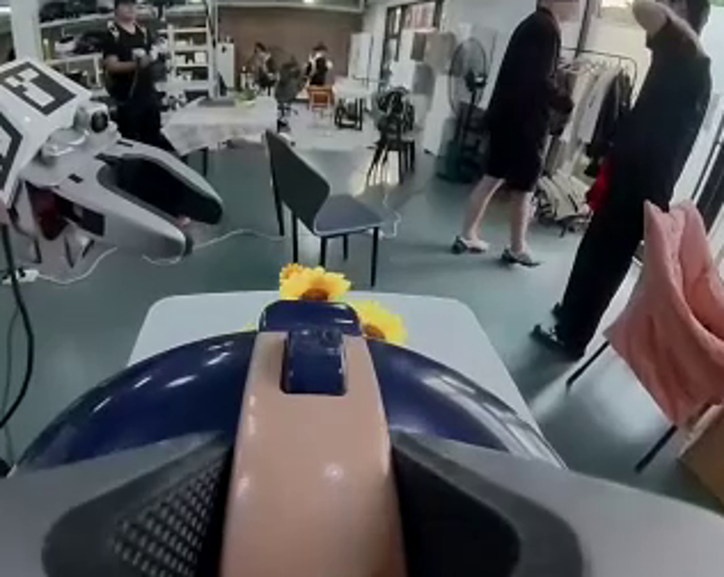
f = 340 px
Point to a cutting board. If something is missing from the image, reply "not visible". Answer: not visible
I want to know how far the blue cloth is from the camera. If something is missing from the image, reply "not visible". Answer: not visible
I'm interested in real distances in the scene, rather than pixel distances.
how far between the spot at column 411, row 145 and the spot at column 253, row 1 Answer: Best guess: 13.6 ft.
